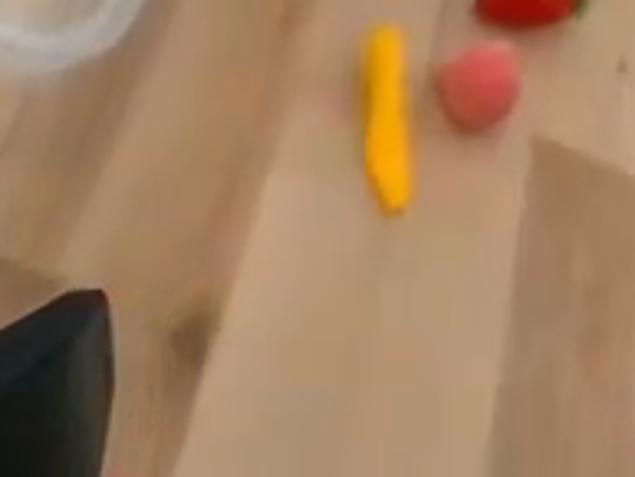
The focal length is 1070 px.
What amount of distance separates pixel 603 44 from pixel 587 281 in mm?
107

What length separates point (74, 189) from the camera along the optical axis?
30.9 centimetres

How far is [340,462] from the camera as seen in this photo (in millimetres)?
303

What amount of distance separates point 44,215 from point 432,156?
0.431 ft

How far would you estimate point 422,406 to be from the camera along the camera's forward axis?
0.320 metres

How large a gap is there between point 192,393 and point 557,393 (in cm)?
11.7

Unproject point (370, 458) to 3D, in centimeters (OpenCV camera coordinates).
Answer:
(1.5, 6.1, 30.7)

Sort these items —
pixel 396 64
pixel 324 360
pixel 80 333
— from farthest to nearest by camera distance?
1. pixel 396 64
2. pixel 324 360
3. pixel 80 333

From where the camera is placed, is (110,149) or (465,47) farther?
(465,47)

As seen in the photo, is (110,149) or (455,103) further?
(455,103)

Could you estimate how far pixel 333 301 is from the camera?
32.3cm

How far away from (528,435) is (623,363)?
1.87 inches

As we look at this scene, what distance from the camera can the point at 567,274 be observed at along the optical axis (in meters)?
0.359

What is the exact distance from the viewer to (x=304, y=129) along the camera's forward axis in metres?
0.347

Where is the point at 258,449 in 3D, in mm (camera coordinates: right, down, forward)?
(-16, 57, 296)

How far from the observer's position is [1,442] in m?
0.080

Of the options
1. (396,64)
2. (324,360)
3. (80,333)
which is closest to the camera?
(80,333)

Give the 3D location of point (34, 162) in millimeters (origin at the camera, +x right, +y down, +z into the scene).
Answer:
(-82, -22, 308)

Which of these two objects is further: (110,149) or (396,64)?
(396,64)

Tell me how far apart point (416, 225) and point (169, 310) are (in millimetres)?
88

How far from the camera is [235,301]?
0.312 m

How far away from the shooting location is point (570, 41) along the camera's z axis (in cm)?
40.8
